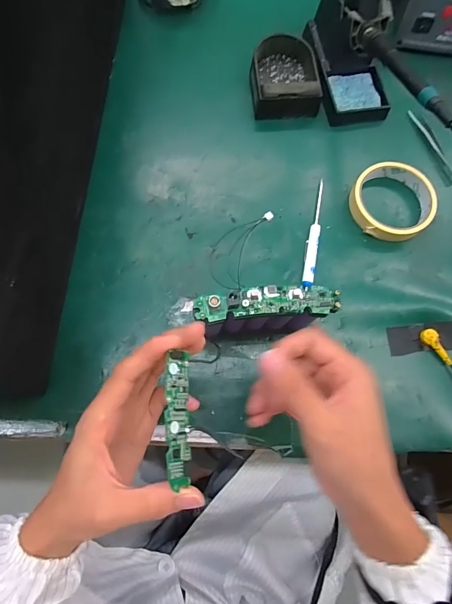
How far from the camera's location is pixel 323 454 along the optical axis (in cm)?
23.2

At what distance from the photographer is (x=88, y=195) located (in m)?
0.410

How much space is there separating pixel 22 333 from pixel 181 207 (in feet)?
0.713

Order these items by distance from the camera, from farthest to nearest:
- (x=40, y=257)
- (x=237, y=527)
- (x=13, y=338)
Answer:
(x=237, y=527)
(x=40, y=257)
(x=13, y=338)

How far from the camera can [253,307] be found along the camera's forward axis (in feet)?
0.994

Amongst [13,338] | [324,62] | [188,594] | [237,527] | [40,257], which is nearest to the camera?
[13,338]

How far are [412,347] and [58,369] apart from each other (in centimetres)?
35.5

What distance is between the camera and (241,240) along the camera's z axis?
1.339 ft

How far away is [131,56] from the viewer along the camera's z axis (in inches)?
19.07

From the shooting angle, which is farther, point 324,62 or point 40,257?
point 324,62

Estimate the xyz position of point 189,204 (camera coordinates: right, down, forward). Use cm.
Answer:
(-4.2, -11.0, 41.7)

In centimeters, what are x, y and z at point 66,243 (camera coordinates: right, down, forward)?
(-16.0, -5.9, 36.4)

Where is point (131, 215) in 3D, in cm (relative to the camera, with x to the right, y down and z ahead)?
(-10.6, -9.7, 40.9)

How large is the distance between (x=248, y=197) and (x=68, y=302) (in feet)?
0.745

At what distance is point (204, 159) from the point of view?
1.421 ft

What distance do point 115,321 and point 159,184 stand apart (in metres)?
0.165

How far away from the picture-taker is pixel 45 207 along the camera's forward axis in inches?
11.57

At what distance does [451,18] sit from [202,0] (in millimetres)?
319

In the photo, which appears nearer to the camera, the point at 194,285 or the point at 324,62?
the point at 194,285

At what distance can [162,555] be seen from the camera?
0.414m

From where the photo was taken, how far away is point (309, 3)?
1.666 feet

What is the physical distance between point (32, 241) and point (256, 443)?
26.3 centimetres
